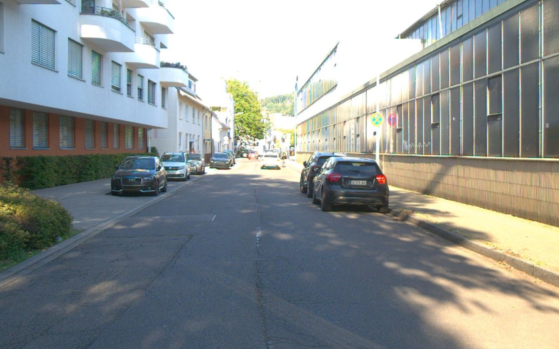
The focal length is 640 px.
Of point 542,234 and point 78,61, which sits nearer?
point 542,234

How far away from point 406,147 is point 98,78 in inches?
628

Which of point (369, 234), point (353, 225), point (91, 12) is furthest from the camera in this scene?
point (91, 12)

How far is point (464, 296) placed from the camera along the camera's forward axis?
7117 mm

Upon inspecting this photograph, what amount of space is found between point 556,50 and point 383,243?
510 centimetres

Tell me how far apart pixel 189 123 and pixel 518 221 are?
51.0 m

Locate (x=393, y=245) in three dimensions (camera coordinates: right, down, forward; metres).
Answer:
(1.95, 1.16, 11.07)

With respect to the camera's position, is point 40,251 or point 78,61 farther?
point 78,61

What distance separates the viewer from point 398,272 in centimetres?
856

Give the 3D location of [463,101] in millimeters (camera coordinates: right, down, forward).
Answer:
(5145, -1946, 18042)

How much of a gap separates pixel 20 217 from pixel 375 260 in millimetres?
5934

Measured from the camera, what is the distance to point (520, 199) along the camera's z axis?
14.0 m

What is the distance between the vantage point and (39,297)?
7287 millimetres

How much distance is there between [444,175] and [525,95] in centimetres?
572

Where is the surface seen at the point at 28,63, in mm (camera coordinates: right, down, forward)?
(-8874, -3725, 22452)

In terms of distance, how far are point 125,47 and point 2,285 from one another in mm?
24714

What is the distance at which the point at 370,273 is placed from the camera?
27.4 ft

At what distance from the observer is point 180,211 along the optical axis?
16917 mm

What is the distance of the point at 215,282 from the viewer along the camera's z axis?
25.0 feet

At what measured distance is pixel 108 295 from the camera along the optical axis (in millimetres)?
7175

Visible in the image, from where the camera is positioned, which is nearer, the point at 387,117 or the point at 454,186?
the point at 454,186

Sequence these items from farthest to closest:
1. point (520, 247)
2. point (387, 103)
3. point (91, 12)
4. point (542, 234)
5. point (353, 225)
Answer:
1. point (91, 12)
2. point (387, 103)
3. point (353, 225)
4. point (542, 234)
5. point (520, 247)

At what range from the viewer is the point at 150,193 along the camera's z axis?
24.9 m
